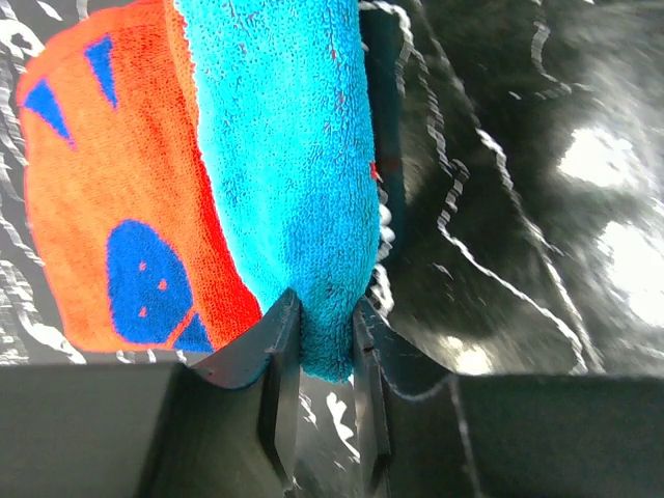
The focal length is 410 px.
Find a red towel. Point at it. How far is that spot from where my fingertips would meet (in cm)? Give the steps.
Where the fingertips would meet: pixel (328, 305), depth ≈ 14.9 cm
Red towel: pixel (141, 274), depth ≈ 18.4 cm
Ahead = object depth − fingertip depth = 18.4 − 14.9 = 3.5 cm
Right of the fingertips ≈ -8.6 cm
Down from the fingertips ≈ -0.9 cm
Distance = √(ahead² + right² + down²) = √(3.5² + (-8.6)² + (-0.9)²) = 9.3 cm
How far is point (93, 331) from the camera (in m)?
0.204
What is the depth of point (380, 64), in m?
0.129
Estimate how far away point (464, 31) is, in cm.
11.8
